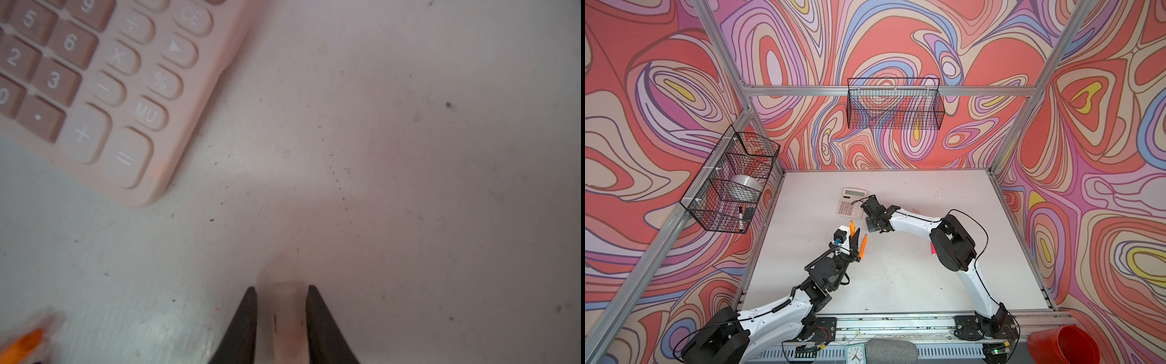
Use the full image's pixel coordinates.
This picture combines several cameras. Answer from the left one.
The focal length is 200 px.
lateral offset of the pink calculator at (94, 79) from the gripper fingers? -> 7.8 centimeters to the left
Left/right offset of the pale translucent pen cap at (287, 318) with respect to the end effector? -> 0.6 centimeters to the right
Teleop check — nudging the hand 2 centimeters forward, would it still be short of the pink calculator at (94, 79)? -> yes
